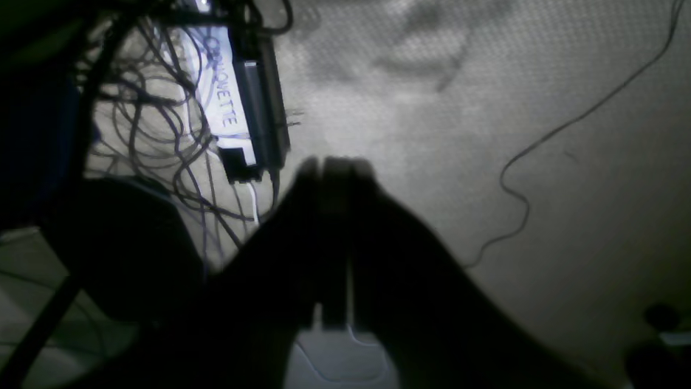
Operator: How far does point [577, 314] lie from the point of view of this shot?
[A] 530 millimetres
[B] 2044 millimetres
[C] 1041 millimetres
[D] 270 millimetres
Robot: [C] 1041 millimetres
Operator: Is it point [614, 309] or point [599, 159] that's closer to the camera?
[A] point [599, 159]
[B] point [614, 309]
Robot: [A] point [599, 159]
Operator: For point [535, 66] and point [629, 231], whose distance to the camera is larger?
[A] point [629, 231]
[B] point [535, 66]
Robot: [A] point [629, 231]
